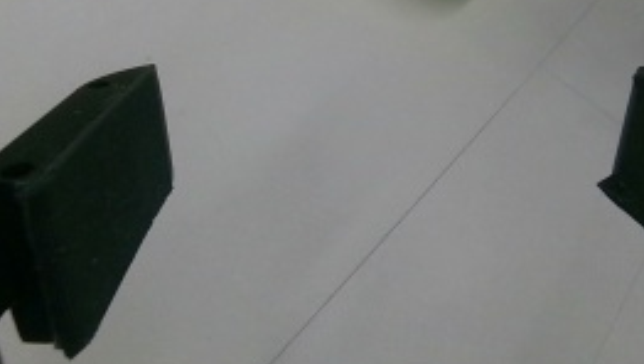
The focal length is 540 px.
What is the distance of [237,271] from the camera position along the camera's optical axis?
203mm

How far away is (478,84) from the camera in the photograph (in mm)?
267

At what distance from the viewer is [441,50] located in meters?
0.275

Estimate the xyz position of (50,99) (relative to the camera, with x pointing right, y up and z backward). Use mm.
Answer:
(-113, 35, -228)

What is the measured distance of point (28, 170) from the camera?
71mm

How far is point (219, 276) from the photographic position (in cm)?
20.2

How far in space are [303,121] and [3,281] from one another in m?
0.176

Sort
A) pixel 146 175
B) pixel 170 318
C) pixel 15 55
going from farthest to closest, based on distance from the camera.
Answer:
pixel 15 55, pixel 170 318, pixel 146 175

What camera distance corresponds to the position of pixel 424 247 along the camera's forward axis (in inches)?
8.63

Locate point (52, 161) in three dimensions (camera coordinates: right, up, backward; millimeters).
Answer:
(-35, 3, -71)

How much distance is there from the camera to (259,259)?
0.207 m

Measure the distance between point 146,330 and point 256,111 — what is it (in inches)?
3.96

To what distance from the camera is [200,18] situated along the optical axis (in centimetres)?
26.1

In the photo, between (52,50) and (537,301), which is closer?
(537,301)

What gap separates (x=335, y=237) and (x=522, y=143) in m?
0.107

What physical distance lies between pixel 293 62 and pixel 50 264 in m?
0.198

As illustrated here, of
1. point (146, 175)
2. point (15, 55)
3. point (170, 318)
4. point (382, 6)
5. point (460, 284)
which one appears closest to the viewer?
point (146, 175)

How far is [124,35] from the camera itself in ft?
0.818

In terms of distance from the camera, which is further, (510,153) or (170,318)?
(510,153)

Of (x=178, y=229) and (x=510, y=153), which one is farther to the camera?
(x=510, y=153)

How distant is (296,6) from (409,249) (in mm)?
141

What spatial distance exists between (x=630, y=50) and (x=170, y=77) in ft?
0.847

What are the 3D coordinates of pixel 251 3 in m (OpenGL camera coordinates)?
(-0.036, 0.092, -0.271)
